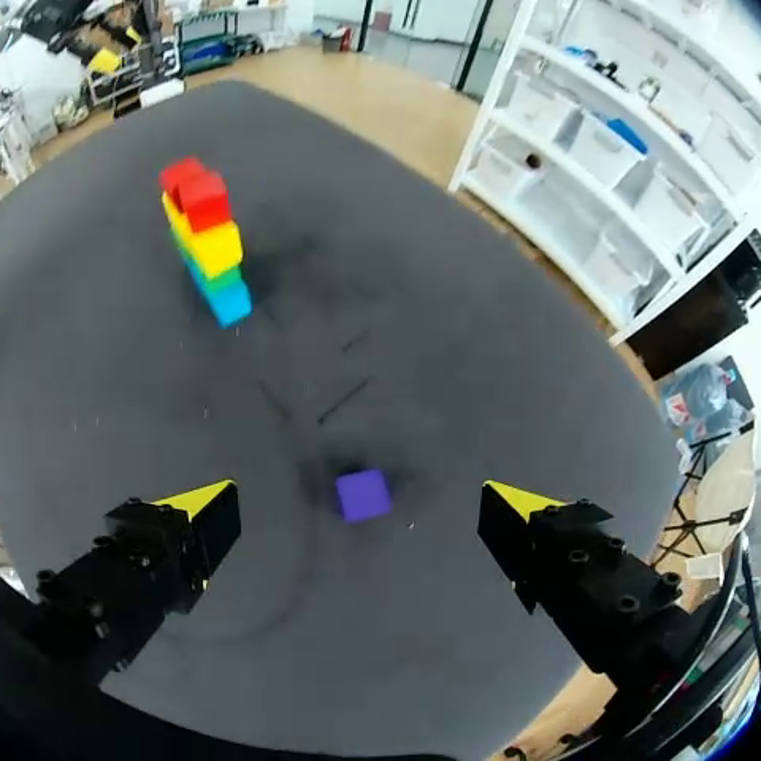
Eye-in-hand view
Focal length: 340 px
1. If only the left half of the picture were kept, would the red cube at x=205, y=205 be cropped out?
1. yes 2. no
2
2. A person facing the same way as the camera: which side of the red cube at x=205, y=205 is the purple cube at x=363, y=492 on for them, left or right?
1. right 2. left
1
